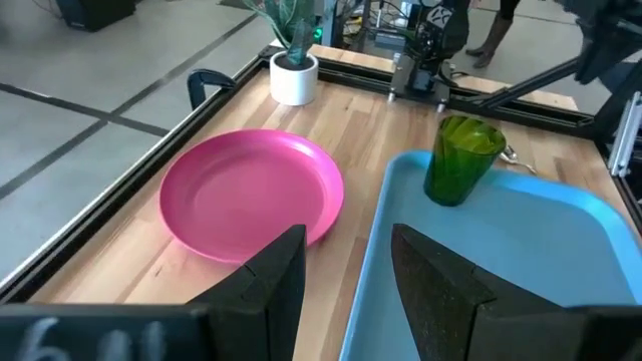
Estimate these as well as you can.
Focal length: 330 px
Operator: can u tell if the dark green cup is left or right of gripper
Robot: right
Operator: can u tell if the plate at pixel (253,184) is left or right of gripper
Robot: left
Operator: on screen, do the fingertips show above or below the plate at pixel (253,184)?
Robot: below
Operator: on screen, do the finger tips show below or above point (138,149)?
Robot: below
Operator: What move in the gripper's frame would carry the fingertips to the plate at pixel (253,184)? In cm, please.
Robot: 11.7 left / 11.4 down / 36.6 forward
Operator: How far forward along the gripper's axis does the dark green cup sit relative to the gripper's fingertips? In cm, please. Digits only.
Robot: 35.0
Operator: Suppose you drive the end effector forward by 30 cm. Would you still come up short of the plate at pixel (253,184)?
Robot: yes
